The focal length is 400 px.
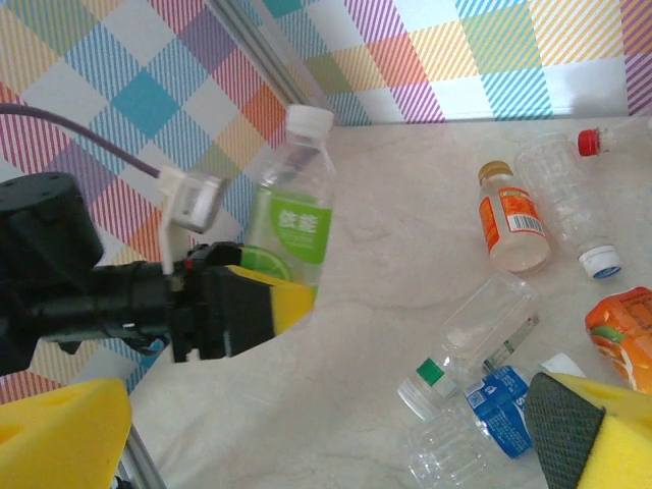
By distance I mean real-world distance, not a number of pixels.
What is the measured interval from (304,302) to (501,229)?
0.245 metres

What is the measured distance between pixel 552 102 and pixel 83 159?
0.725 m

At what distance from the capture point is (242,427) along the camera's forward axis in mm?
533

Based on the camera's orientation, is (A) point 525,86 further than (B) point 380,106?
No

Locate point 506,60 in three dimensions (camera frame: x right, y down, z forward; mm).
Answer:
(250, -249, 533)

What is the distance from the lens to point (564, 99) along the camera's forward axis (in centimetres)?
52.9

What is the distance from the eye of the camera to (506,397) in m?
0.318

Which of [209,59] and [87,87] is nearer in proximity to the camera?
[87,87]

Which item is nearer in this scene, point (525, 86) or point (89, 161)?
point (525, 86)

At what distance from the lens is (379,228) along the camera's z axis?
61.8 centimetres

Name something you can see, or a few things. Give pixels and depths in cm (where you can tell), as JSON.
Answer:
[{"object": "crushed orange bottle", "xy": [621, 336], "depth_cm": 30.3}, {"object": "orange-label bottle", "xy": [509, 219], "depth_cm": 41.9}, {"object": "red-capped clear bottle", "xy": [620, 137]}]

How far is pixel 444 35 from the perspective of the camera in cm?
55.6

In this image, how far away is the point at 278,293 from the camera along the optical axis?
273 millimetres

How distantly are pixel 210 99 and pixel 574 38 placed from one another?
60.4 cm

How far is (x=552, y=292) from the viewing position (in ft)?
1.352

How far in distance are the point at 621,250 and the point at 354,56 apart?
0.510 m

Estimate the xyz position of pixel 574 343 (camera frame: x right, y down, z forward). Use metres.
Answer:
(0.238, 0.092, 0.373)

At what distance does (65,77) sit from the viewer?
0.624 meters
